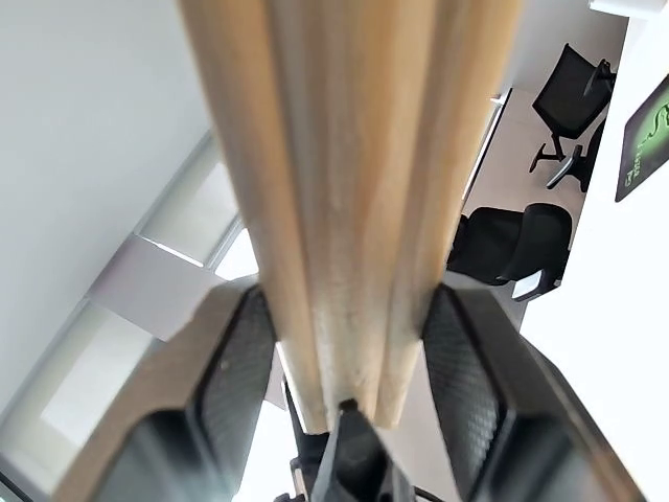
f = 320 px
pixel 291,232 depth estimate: 6.6 cm
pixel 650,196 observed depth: 55.7 cm
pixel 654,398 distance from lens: 36.9 cm
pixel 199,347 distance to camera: 6.1 cm
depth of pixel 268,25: 4.5 cm
